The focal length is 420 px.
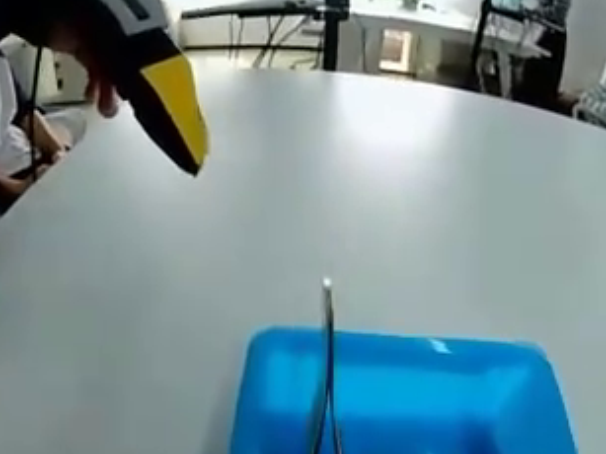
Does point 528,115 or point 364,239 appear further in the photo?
point 528,115

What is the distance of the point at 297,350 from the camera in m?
0.151

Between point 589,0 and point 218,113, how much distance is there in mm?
4142

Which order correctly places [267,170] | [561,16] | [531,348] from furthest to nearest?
[561,16], [267,170], [531,348]

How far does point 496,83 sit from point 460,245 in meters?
2.171

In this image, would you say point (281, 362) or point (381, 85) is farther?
point (381, 85)

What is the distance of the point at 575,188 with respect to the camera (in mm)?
398

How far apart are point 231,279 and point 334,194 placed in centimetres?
12.6

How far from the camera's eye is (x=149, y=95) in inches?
5.65

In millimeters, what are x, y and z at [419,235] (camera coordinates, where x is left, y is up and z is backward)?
(-85, -5, -299)

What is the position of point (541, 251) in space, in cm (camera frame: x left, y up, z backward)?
(-18.9, -1.4, -29.4)

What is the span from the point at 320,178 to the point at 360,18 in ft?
6.099

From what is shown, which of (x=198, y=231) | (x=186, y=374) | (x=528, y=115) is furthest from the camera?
(x=528, y=115)

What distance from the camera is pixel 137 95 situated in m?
0.147

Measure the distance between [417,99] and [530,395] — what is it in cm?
52.5

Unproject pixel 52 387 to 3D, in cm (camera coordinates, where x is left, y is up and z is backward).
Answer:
(13.4, -7.8, -17.9)

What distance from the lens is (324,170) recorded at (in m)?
0.376

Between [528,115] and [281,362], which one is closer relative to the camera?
[281,362]

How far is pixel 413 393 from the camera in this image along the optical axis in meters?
0.159

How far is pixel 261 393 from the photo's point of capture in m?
0.145

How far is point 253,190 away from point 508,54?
2079mm

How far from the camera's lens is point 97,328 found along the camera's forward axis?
214 millimetres

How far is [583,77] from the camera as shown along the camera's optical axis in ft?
10.497
